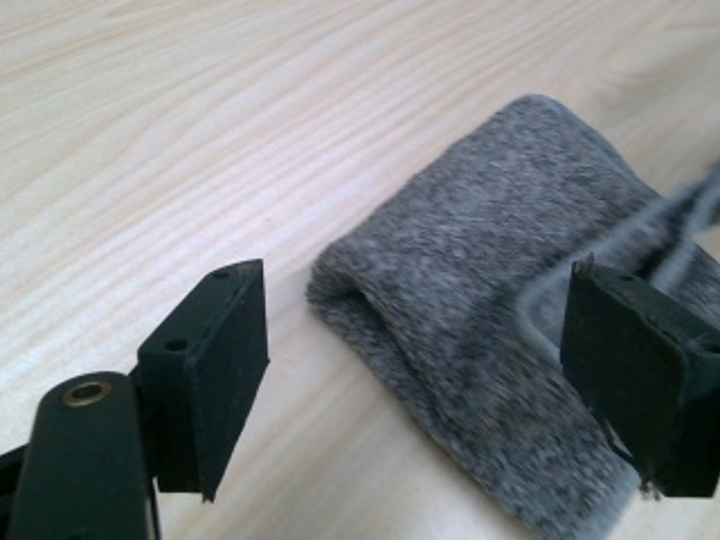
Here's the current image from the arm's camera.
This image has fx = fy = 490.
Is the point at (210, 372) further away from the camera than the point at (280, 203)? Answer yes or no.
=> No
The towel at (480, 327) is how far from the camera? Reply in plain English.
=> About 16.7 centimetres from the camera.
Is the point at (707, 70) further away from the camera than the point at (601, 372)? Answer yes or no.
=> Yes
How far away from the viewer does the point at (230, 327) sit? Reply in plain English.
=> I'd estimate 8.2 centimetres.
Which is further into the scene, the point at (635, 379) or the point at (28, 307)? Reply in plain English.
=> The point at (28, 307) is deeper.
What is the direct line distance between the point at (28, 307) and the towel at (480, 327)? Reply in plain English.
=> I'd say 15.4 centimetres.
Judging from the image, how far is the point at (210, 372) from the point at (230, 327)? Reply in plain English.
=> Approximately 1.0 centimetres.
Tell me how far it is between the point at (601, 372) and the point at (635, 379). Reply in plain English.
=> It's about 1.0 centimetres.
